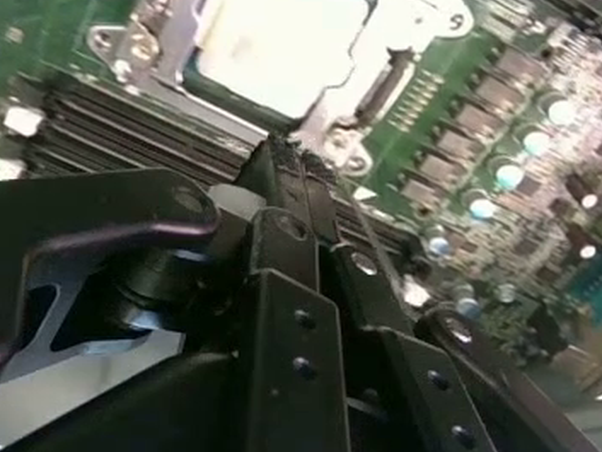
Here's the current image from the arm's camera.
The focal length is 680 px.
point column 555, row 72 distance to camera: 223 mm.
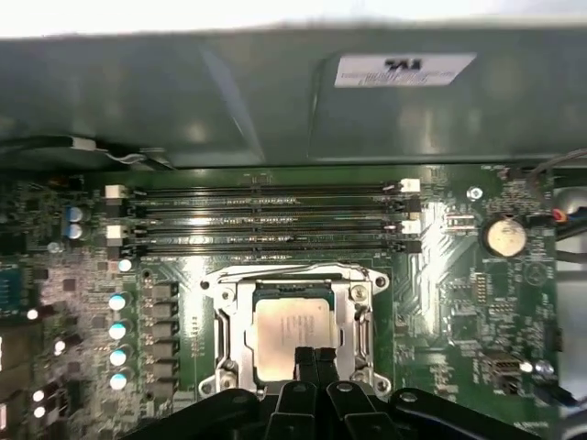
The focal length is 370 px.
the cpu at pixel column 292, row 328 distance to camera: 187 mm.
